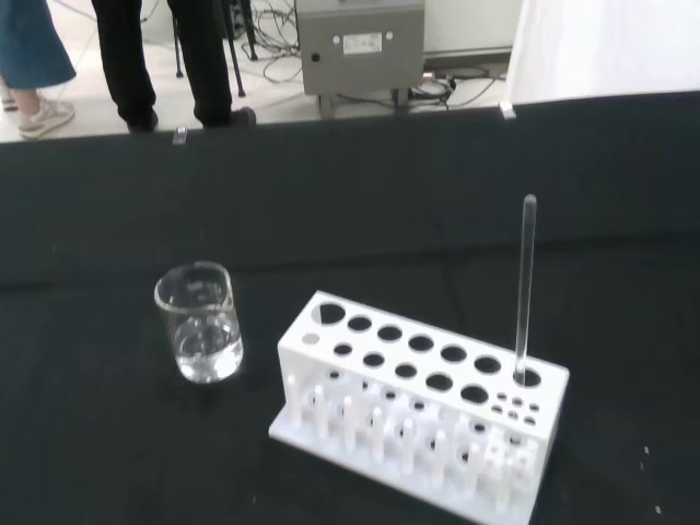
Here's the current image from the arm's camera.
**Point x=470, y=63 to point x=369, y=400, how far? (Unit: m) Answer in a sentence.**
The vector from point x=470, y=63 to point x=369, y=400 has a length of 2.430 meters.

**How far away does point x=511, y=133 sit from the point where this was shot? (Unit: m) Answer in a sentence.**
Point x=511, y=133 is at a depth of 0.986 meters.

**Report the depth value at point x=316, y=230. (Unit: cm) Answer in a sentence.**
Point x=316, y=230 lies at roughly 82.8 centimeters from the camera.

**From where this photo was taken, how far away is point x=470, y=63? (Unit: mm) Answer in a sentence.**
Point x=470, y=63 has a depth from the camera of 2777 millimeters.

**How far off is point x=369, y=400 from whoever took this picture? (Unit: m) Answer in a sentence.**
Point x=369, y=400 has a depth from the camera of 0.591 meters.

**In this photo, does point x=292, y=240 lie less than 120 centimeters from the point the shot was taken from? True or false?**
true

